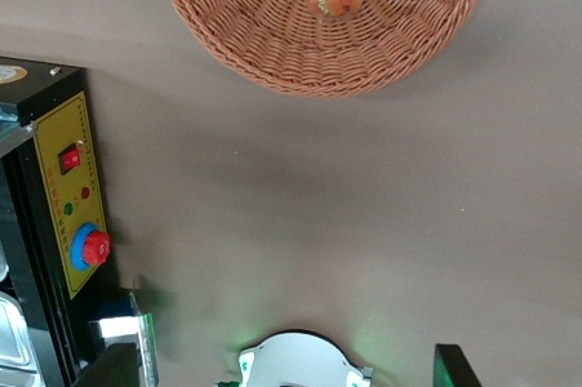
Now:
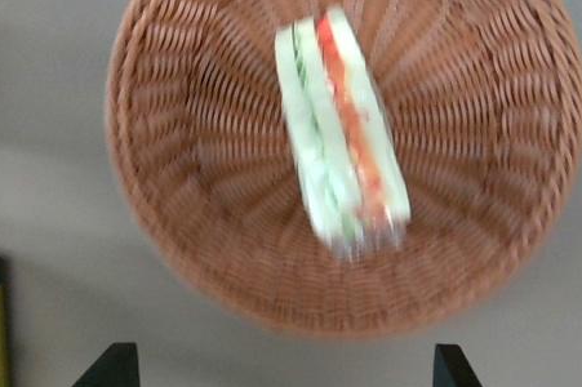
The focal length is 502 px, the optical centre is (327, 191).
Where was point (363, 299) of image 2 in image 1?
[350, 68]
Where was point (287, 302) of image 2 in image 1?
[293, 73]
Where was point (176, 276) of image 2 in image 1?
[211, 73]
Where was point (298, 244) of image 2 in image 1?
[300, 32]
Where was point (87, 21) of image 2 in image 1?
out of view
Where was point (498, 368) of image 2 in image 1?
[465, 131]
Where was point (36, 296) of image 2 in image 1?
[110, 100]
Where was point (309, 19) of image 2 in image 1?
out of view
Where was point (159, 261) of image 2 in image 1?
[197, 61]
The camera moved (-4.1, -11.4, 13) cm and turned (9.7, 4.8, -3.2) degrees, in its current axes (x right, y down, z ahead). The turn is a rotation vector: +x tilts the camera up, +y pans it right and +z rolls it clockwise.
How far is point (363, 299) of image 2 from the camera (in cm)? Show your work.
In image 1: (350, 68)
Lens distortion: small
With the camera's turn undone = (350, 68) rotated by (-9.7, -4.8, 3.2) degrees = (312, 156)
Shift in y = 156 - 299 = -143 px
Pixels from centre = 156 - 191 = -35 px
Depth = (focal length · move down - pixels from centre · move ahead) / shift = (502 · (-11.4) - (-35) · 13) / (-143) = (-5722.8 - (-455)) / (-143) = -5267.8 / (-143) = 36.8 cm
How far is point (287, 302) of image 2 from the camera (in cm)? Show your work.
In image 1: (293, 73)
Lens distortion: small
With the camera's turn undone = (293, 73) rotated by (-9.7, -4.8, 3.2) degrees = (256, 157)
Shift in y = 157 - 302 = -145 px
Pixels from centre = 157 - 191 = -34 px
Depth = (focal length · move down - pixels from centre · move ahead) / shift = (502 · (-11.4) - (-34) · 13) / (-145) = (-5722.8 - (-442)) / (-145) = -5280.8 / (-145) = 36.4 cm
